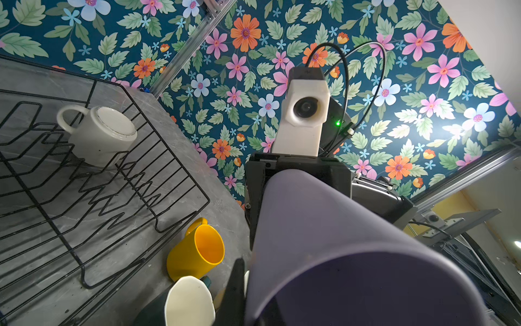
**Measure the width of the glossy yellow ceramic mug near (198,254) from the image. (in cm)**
8 cm

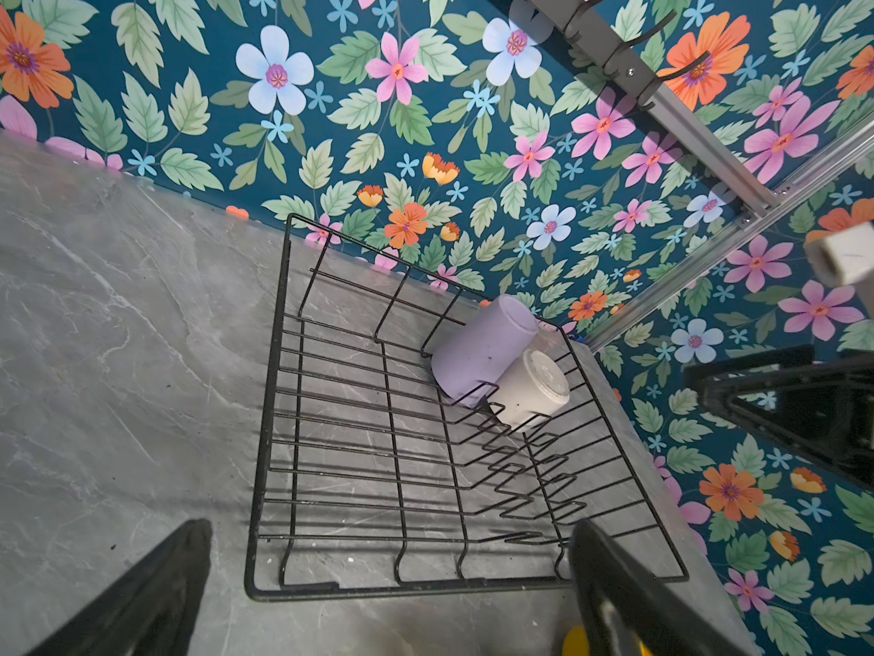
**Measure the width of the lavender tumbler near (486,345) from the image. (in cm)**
7 cm

